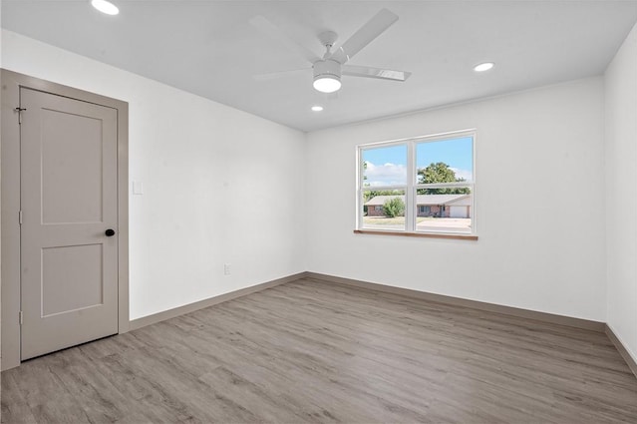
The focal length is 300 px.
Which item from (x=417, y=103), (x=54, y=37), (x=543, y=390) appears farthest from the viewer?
(x=417, y=103)

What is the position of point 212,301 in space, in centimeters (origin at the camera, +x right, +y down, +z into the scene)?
(-137, 116, 386)

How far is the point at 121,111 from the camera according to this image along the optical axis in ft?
9.82

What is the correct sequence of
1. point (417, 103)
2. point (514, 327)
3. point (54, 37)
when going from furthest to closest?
point (417, 103)
point (514, 327)
point (54, 37)

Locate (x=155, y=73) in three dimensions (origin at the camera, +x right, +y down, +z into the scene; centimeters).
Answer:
(-168, -143, 307)

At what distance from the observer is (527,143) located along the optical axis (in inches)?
136

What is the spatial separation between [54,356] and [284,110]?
3.60 meters

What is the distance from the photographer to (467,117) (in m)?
3.84

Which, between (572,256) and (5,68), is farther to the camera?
(572,256)

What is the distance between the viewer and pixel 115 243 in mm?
2947

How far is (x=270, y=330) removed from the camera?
3.07 m

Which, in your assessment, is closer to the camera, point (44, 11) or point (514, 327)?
point (44, 11)

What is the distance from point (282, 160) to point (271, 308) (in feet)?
7.98

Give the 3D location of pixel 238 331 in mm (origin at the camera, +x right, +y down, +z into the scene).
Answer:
(-812, 1217, 3037)

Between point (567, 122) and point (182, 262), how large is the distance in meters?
4.60

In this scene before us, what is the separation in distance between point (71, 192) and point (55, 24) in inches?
52.3

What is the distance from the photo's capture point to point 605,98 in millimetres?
3009

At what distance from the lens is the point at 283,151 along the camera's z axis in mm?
5019

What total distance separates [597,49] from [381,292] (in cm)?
355

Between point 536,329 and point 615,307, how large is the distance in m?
0.68

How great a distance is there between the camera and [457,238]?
391 centimetres

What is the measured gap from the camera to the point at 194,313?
355 centimetres

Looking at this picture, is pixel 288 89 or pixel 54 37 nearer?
pixel 54 37
